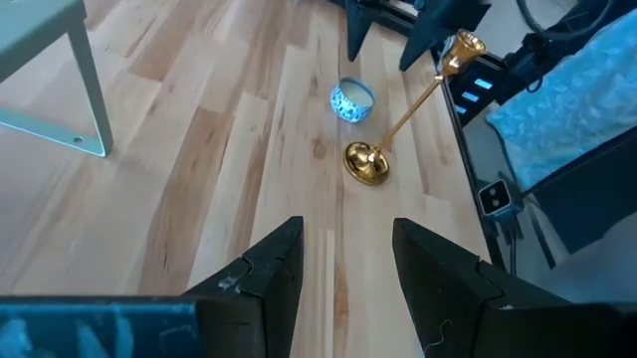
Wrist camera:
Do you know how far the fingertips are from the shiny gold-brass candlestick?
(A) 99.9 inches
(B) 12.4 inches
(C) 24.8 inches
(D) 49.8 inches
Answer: B
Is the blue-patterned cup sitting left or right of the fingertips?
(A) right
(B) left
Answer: A
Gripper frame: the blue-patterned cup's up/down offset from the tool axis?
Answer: Up 0.4 inches.
